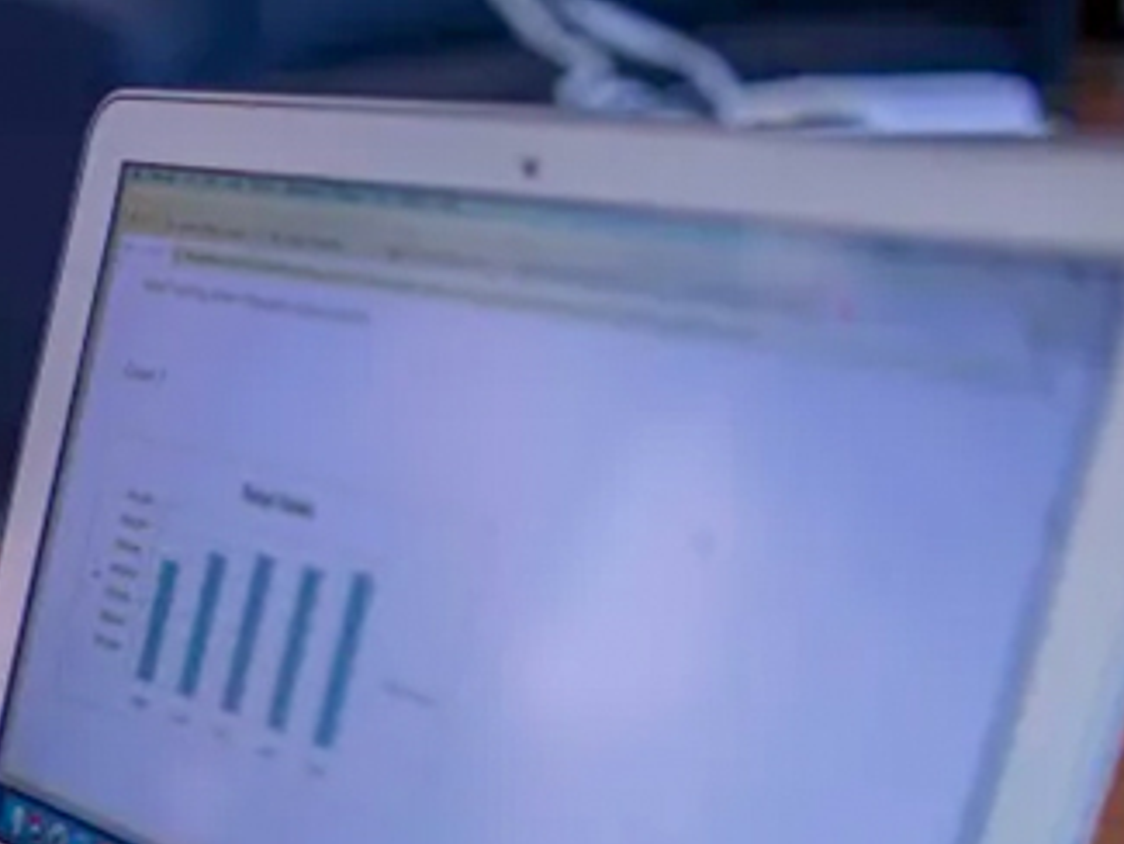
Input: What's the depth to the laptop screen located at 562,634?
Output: 29.4 inches
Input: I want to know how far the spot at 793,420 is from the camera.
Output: 27.7 inches
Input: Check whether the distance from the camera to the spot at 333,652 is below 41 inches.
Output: Yes
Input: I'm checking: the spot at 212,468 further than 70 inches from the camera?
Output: No
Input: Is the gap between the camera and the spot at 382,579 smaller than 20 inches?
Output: No
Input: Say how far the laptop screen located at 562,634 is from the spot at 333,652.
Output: 2.8 inches
